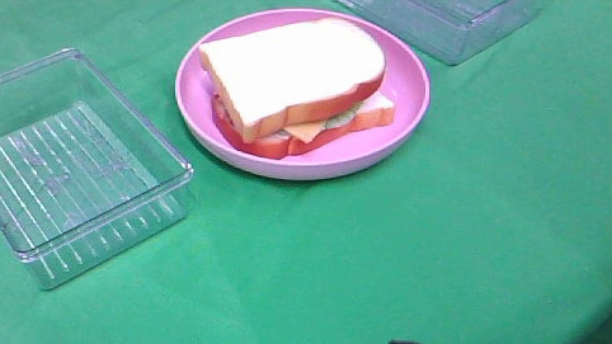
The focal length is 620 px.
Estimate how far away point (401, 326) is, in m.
0.406
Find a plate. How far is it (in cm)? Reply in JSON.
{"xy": [353, 151], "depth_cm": 50.2}
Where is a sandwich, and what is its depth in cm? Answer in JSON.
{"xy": [297, 84], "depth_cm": 49.0}
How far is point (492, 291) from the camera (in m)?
0.421
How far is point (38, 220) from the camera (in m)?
0.474
